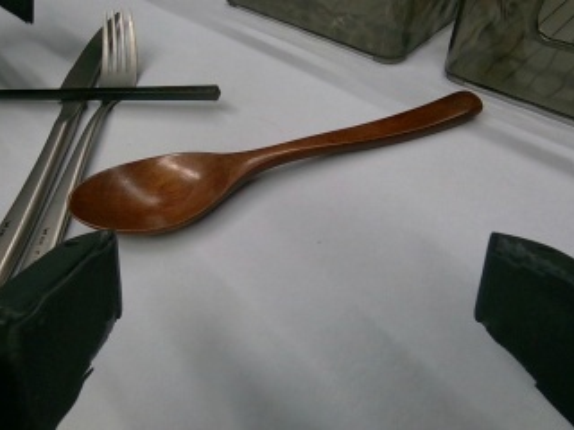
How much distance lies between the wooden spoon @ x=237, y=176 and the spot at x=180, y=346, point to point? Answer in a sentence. The real-world distance between the wooden spoon @ x=237, y=176 and the spot at x=180, y=346 is approximately 6.9 cm.
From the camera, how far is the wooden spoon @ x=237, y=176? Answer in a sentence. From where the picture was taken, the wooden spoon @ x=237, y=176 is about 15.8 cm away.
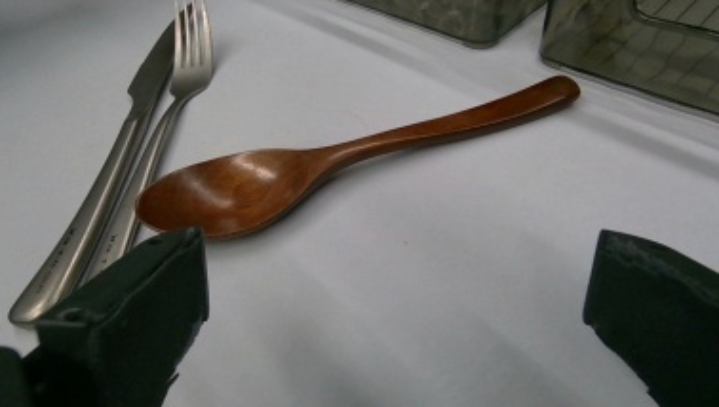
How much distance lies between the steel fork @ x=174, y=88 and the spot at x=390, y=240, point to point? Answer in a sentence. The real-world distance between the steel fork @ x=174, y=88 and the spot at x=390, y=240 is approximately 15.8 cm.
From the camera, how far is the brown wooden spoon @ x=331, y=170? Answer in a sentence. From where the picture was taken, the brown wooden spoon @ x=331, y=170 is about 16.0 cm away.
